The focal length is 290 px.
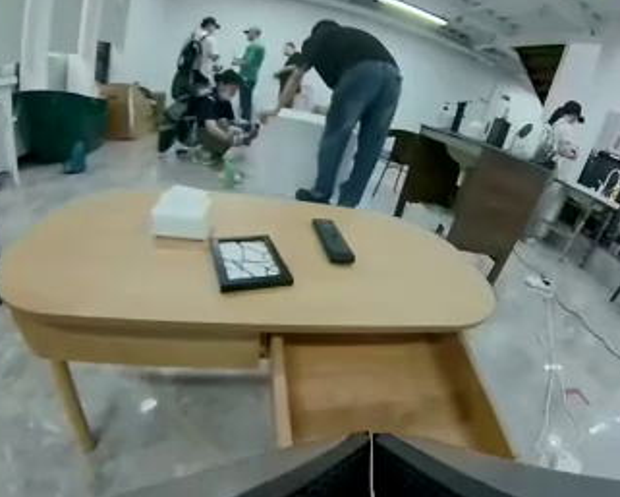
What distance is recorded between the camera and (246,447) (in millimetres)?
604

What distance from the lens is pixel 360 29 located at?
1.65 m

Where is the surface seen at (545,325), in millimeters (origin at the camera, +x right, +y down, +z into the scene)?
(1261, 396, 1209)

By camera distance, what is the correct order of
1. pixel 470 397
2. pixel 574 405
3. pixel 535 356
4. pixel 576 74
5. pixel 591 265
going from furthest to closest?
pixel 576 74, pixel 591 265, pixel 535 356, pixel 574 405, pixel 470 397

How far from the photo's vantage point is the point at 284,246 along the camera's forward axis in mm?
571

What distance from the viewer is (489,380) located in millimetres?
855

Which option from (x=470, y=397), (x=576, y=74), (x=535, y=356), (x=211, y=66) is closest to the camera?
(x=470, y=397)

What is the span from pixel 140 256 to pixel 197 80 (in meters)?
4.33

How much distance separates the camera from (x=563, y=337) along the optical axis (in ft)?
3.73

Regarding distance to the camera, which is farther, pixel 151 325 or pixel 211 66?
pixel 211 66

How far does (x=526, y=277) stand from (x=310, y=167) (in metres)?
1.81

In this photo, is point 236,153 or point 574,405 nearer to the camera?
point 574,405

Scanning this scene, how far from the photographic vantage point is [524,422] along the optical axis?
685 mm

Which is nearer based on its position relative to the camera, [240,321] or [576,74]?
[240,321]

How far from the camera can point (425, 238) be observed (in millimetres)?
744

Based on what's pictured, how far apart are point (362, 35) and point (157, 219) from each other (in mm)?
1762

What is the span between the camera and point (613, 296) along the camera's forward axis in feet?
5.40

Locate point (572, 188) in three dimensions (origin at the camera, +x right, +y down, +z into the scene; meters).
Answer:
(2.671, -0.728, 2.277)

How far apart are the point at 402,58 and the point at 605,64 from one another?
325.5 cm

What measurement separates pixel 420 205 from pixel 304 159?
3.720 feet

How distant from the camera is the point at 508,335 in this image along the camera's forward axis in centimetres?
110.6

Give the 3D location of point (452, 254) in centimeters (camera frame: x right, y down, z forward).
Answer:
(36.2, 0.9, 68.4)

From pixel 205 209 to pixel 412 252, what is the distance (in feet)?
1.47
